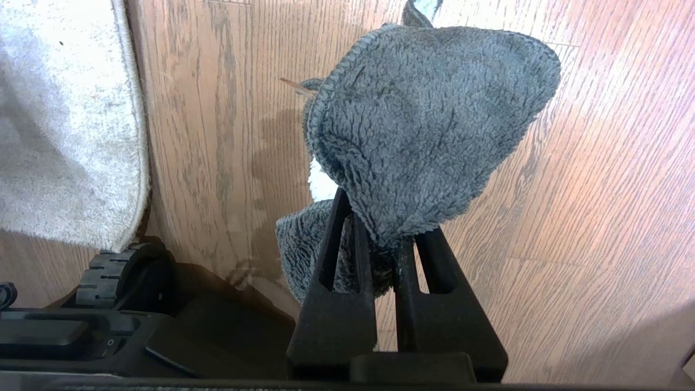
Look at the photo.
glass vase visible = no
